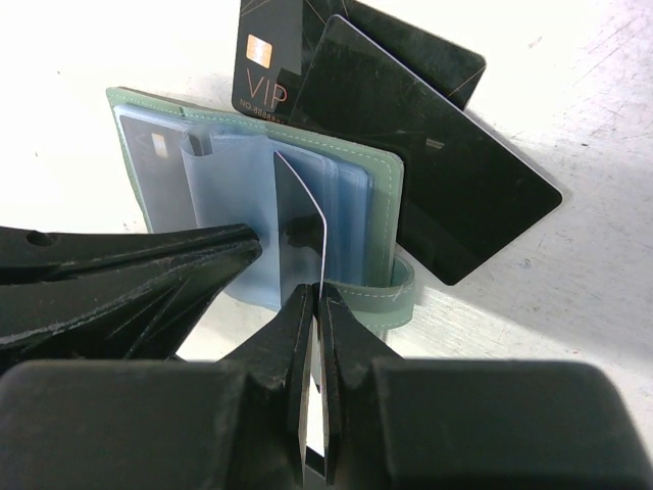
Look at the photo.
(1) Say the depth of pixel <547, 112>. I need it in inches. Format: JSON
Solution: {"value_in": 4}
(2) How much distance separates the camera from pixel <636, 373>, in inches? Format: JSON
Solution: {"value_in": 5}
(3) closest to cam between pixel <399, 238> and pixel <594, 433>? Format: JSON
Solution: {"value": "pixel <594, 433>"}
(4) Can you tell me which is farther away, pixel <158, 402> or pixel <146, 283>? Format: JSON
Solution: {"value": "pixel <146, 283>"}
